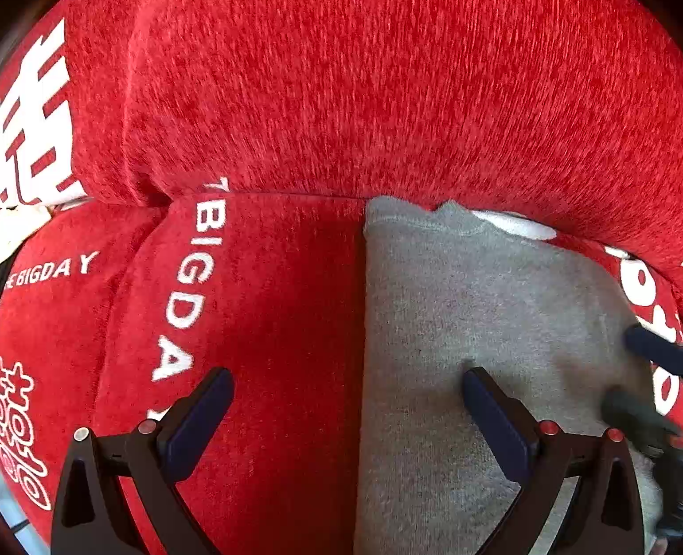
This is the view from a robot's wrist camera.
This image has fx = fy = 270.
Prompt: Depth of the small grey garment @ <477, 320> from the viewer? If something is missing from the image, reply "N/A".
Response: 12.9 centimeters

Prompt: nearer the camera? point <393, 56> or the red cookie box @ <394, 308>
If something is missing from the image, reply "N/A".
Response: N/A

